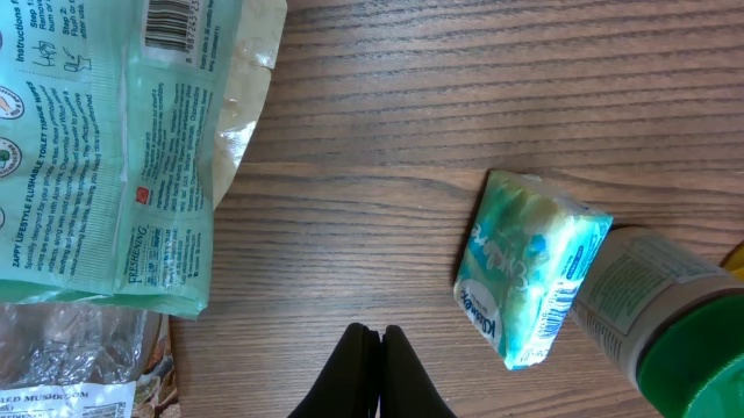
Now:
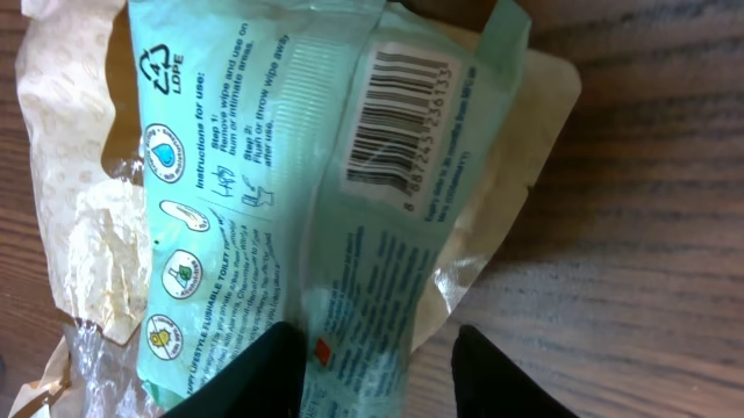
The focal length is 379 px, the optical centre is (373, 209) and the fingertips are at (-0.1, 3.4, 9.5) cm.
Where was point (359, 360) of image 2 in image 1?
[172, 183]
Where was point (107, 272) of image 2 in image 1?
out of view
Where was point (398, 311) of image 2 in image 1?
[193, 134]
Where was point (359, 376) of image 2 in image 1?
[174, 195]
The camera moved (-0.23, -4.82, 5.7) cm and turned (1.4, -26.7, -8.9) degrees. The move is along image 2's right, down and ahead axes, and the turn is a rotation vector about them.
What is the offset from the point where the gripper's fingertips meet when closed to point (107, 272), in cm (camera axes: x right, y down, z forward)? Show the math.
Same point in image 1: out of view, so can't triangulate
Depth ≈ 11.5 cm
Right of the camera = (x - centre x) × depth / focal length = (107 - 373) × 11.5 / 379 = -8.1 cm
Down from the camera = (y - centre y) × depth / focal length = (272 - 209) × 11.5 / 379 = 1.9 cm
From the fingertips = (right, down, depth) - fingertips = (-8.1, 1.9, 11.5) - (-0.1, 3.4, 9.5) = (-8.0, -1.5, 2.0) cm
Is that point where the fingertips would close? no
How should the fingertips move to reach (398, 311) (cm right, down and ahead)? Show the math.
Same point in image 1: (193, 134)
Lens distortion: small
Corrected for the turn = (193, 134) rotated by (-1.4, 26.7, 8.9) degrees = (393, 139)
Shift in y = 139 - 311 = -172 px
Pixels from centre = 139 - 209 = -70 px
Depth = (focal length × move down - pixels from centre × move ahead) / shift = (379 × (-4.82) - (-70) × 5.7) / (-172) = (-1826.78 - (-399)) / (-172) = -1427.78 / (-172) = 8.3 cm
Right of the camera = (x - centre x) × depth / focal length = (398 - 373) × 8.3 / 379 = 0.5 cm
Down from the camera = (y - centre y) × depth / focal length = (311 - 209) × 8.3 / 379 = 2.2 cm
From the fingertips = (right, down, depth) - fingertips = (0.5, 2.2, 8.3) - (-0.1, 3.4, 9.5) = (0.6, -1.2, -1.2) cm
Is that point where the fingertips would close? maybe
